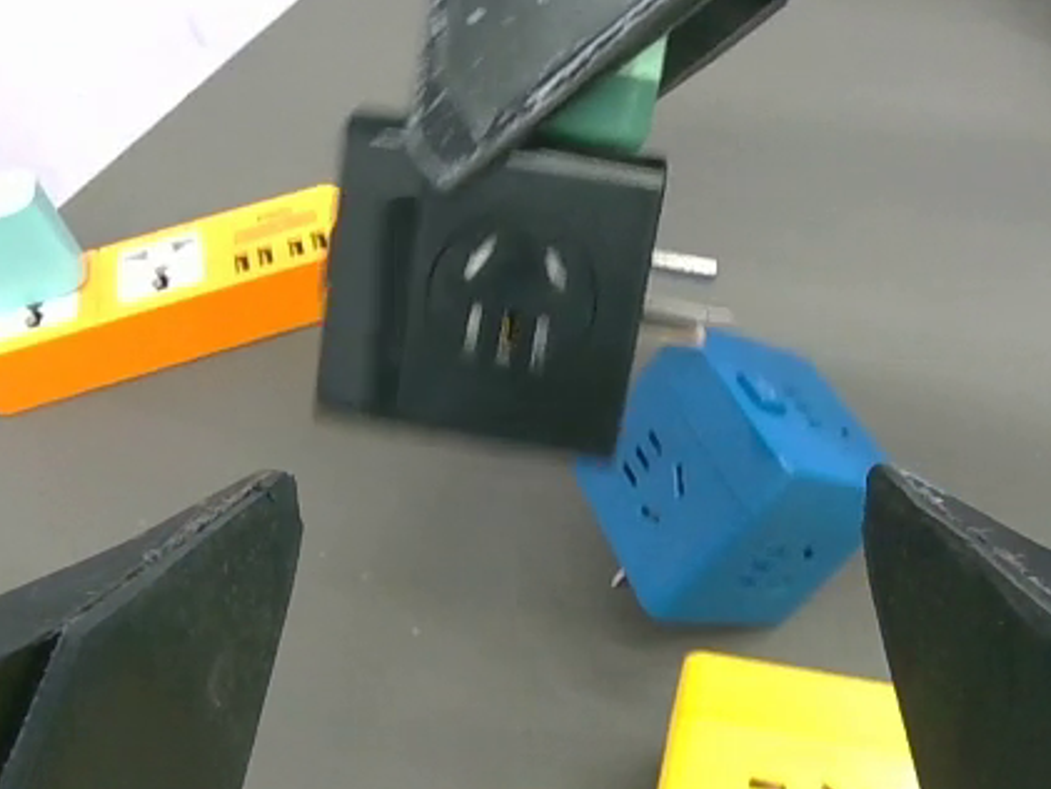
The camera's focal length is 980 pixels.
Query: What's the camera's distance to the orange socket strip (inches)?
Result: That's 14.8 inches.
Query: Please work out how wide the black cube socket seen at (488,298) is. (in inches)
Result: It's about 2.3 inches across.
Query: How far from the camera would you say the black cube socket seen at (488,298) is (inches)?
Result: I'd estimate 7.0 inches.
